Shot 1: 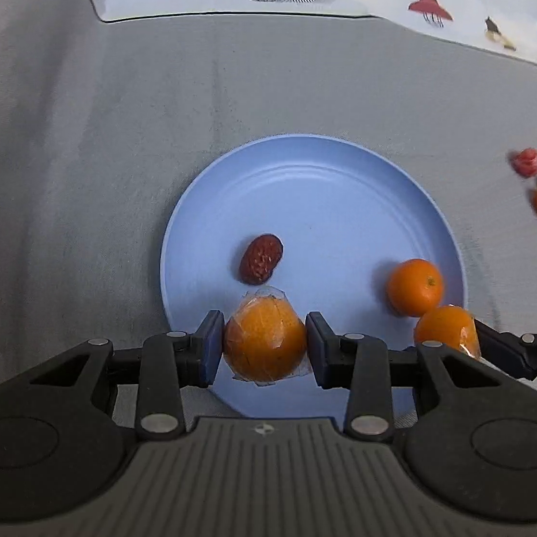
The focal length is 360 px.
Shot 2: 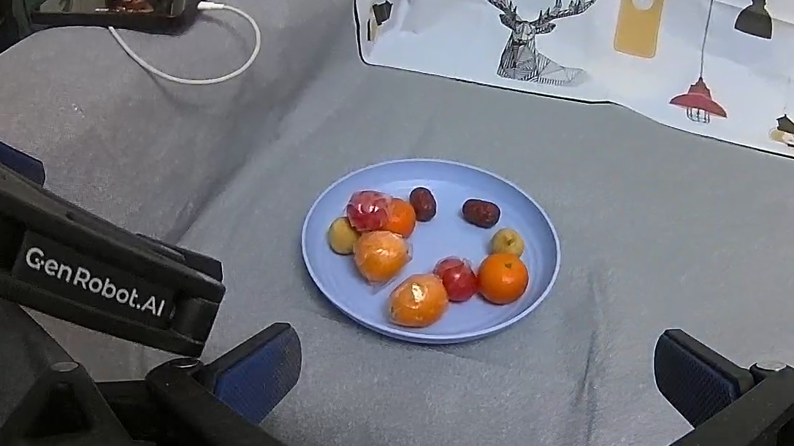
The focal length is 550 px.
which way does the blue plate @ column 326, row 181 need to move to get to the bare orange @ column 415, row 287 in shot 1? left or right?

Right.

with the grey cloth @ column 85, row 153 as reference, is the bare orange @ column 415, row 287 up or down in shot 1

Down.

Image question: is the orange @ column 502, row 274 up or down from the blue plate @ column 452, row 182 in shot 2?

Down.

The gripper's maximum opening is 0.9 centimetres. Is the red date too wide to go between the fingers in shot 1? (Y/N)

Y.

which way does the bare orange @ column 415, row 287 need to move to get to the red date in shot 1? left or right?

Left.

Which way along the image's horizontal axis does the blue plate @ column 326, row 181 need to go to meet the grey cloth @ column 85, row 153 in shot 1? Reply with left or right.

Left.

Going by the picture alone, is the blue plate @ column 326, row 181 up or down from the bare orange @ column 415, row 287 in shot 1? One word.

Up.

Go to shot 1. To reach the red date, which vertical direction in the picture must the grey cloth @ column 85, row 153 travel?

Down.

